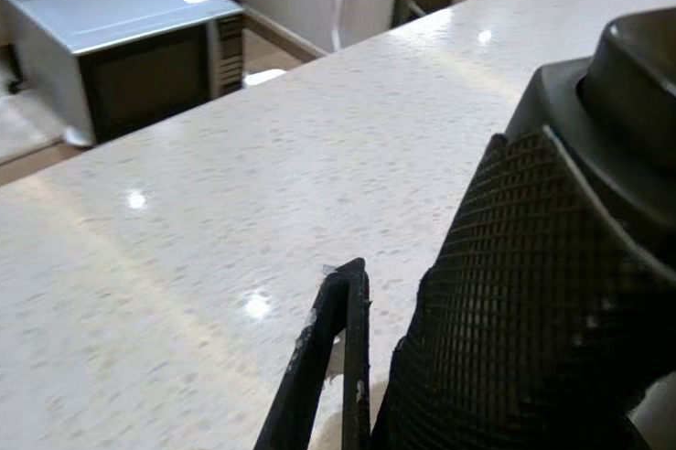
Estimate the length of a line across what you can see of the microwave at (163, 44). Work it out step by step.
Physical size: about 55.7 cm
Opposite edges: (21, 72), (242, 30)
Size in pixels = sqrt((242 - 21)^2 + (72 - 30)^2) = 225 px
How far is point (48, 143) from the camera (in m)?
1.452
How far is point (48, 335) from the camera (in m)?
0.224
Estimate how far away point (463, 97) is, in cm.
38.3
